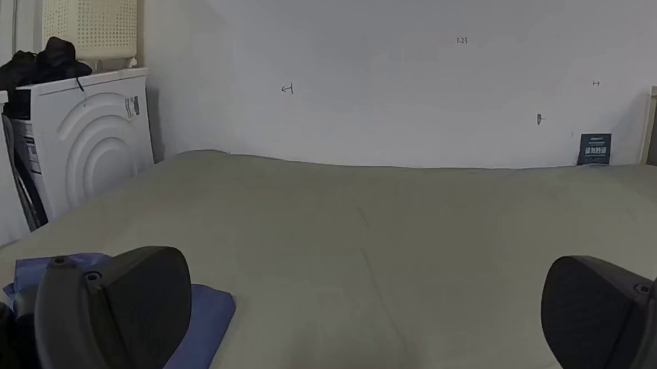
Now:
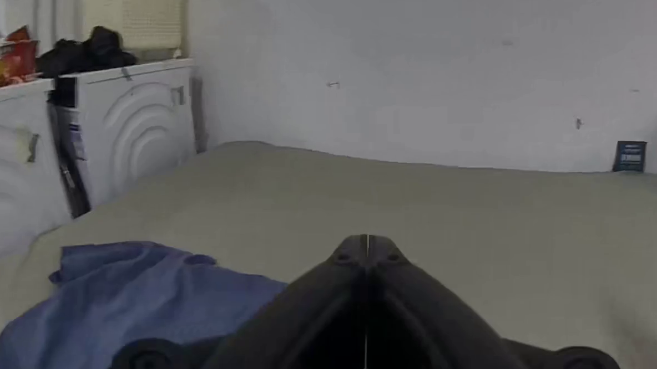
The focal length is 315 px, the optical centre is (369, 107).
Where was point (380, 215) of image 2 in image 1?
[331, 220]
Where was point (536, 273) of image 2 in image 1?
[493, 276]
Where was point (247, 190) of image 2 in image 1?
[199, 199]
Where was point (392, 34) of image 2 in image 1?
[345, 36]
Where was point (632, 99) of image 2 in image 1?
[595, 93]
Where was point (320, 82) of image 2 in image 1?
[274, 87]
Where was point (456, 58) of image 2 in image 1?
[411, 58]
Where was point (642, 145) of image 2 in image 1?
[607, 137]
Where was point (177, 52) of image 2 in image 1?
[133, 62]
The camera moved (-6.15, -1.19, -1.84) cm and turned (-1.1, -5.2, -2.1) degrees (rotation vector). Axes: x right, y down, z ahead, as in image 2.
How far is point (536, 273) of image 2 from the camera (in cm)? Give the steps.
Match in image 1: (493, 276)
Lens distortion: too large to triangulate
Depth by eye: about 50.8 cm
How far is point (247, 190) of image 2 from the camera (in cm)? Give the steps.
Match in image 1: (199, 199)
Lens distortion: too large to triangulate
Depth by eye: about 82.1 cm
